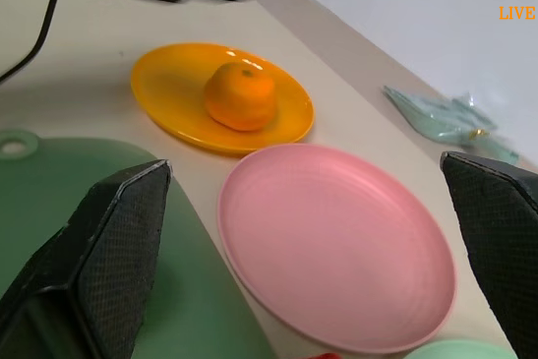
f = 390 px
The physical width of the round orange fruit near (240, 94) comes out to 2.9 in.
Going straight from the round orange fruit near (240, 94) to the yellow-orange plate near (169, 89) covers 3.5 in.
